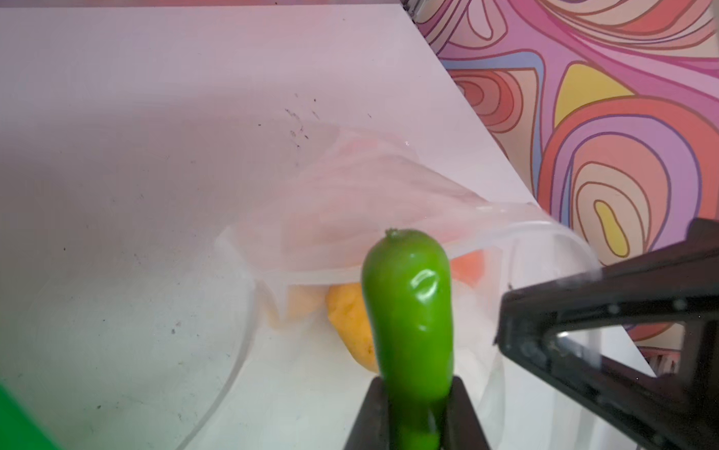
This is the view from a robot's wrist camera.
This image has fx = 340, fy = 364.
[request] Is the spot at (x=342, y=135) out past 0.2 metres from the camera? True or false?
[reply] true
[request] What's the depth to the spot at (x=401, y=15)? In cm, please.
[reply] approximately 56.9 centimetres
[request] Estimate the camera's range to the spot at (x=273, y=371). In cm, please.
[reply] approximately 29.7 centimetres
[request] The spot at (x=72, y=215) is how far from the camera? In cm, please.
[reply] approximately 29.3 centimetres
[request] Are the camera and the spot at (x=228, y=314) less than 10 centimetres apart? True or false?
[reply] false
